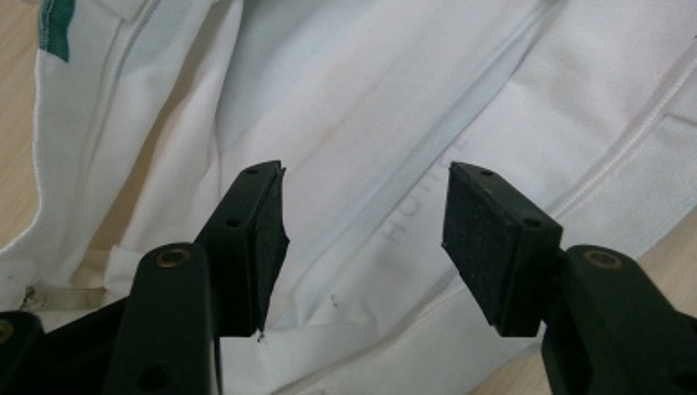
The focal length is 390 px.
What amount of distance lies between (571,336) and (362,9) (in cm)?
18.1

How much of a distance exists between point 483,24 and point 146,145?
0.163 meters

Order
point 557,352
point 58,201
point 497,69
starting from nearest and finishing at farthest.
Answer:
point 557,352, point 58,201, point 497,69

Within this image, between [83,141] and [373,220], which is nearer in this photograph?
[83,141]

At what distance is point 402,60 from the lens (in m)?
0.190

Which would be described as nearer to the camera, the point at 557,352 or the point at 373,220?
the point at 557,352

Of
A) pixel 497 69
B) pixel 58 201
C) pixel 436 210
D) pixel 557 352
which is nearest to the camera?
pixel 557 352

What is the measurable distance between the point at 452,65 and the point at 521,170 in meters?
0.061

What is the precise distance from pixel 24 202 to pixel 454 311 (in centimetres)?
25.1

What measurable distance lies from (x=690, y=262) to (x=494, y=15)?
0.429ft

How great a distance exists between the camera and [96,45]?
142mm

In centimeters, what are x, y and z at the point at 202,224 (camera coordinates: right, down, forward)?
(-7.1, 1.3, 18.9)

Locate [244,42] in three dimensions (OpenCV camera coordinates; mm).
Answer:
(-57, -85, 211)

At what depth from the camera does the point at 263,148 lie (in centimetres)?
19.8

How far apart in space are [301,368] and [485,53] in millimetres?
156

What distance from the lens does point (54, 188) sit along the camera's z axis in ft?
0.390

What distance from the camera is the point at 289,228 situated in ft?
0.617

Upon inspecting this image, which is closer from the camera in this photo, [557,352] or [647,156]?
[557,352]

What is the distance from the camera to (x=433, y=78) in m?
0.185

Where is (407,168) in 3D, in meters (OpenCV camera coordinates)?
(0.026, -0.013, 0.175)

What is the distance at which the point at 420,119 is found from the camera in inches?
7.20

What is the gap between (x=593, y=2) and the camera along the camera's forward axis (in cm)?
14.9

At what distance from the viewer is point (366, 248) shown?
151mm
